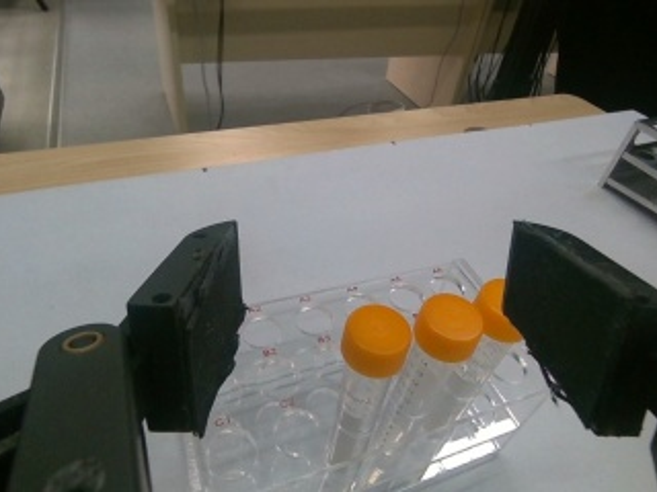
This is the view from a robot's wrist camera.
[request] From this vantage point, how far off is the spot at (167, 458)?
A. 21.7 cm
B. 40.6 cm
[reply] A. 21.7 cm
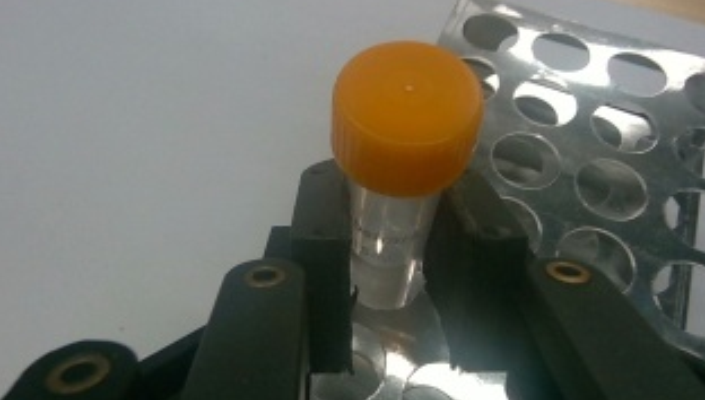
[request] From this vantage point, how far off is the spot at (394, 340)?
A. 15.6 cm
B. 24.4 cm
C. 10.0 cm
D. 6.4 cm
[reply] C. 10.0 cm
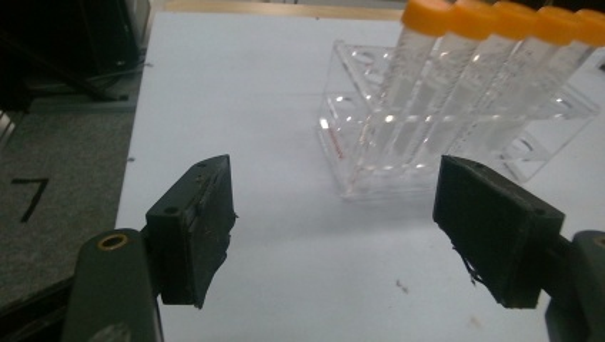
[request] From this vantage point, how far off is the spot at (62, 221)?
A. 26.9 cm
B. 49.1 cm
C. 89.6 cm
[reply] C. 89.6 cm
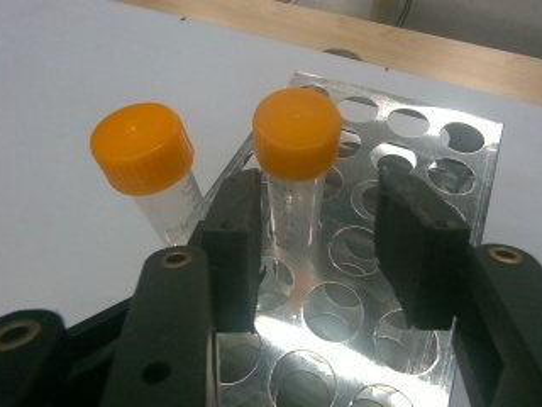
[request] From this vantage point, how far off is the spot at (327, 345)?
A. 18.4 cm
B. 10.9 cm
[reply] B. 10.9 cm
